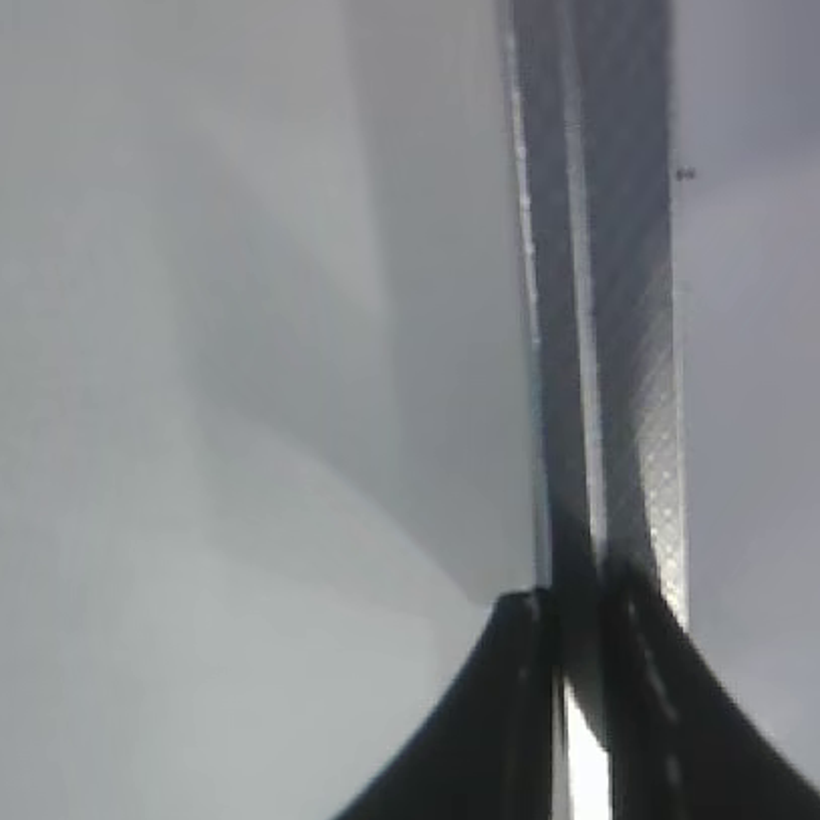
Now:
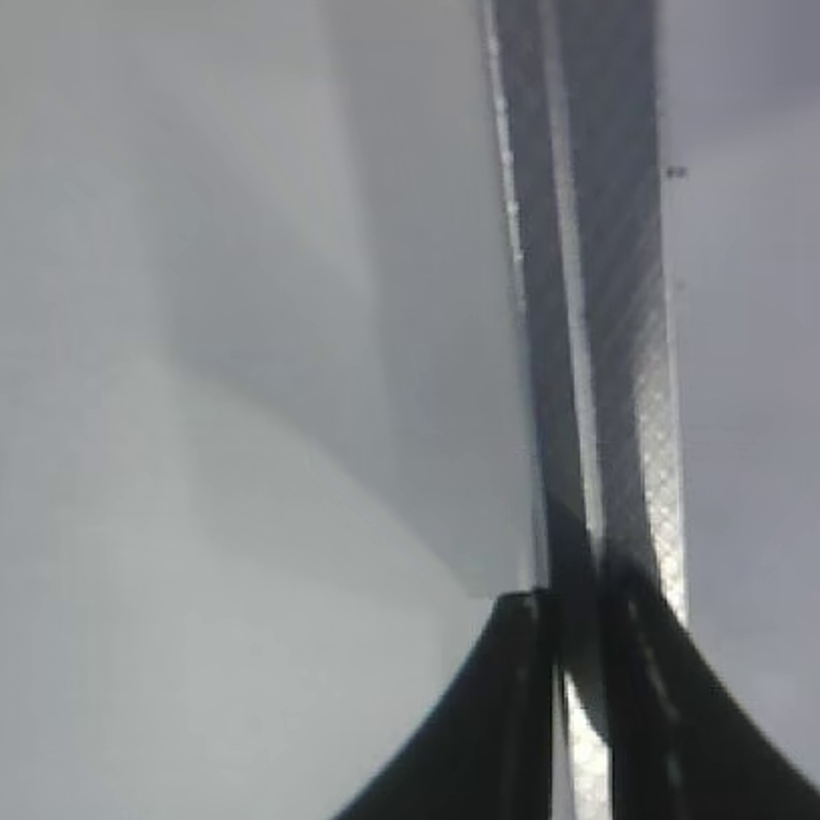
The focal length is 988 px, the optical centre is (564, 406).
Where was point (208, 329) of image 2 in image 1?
[228, 401]
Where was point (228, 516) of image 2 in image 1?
[245, 579]
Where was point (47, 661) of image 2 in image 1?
[68, 721]
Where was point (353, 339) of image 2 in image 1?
[366, 410]
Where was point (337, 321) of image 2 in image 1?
[351, 393]
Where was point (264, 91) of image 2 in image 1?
[285, 180]
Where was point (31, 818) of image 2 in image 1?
out of view
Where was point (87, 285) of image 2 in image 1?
[115, 360]
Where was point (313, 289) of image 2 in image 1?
[328, 362]
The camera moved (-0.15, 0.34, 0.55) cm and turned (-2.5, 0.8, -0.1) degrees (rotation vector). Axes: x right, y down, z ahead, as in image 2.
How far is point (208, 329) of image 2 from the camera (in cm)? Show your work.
Same point in image 1: (228, 401)
Lens distortion: small
Without the rotation = (228, 401) rotated by (2.5, -0.8, 0.1) degrees = (212, 357)
Shift in y = 357 - 329 = 28 px
Pixels from centre = 357 - 406 = -49 px
Depth = (focal length * move down - pixels from centre * move ahead) / shift = (988 * 0.34 - (-49) * 0.55) / 28 = (335.92 - (-26.95)) / 28 = 362.87 / 28 = 13.0 cm
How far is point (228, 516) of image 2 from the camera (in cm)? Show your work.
Same point in image 1: (245, 579)
Lens distortion: small
Without the rotation = (245, 579) rotated by (2.5, -0.8, 0.1) degrees = (232, 535)
Shift in y = 535 - 516 = 19 px
Pixels from centre = 535 - 406 = 129 px
Depth = (focal length * move down - pixels from centre * move ahead) / shift = (988 * 0.34 - 129 * 0.55) / 19 = (335.92 - 70.95) / 19 = 264.97 / 19 = 13.9 cm
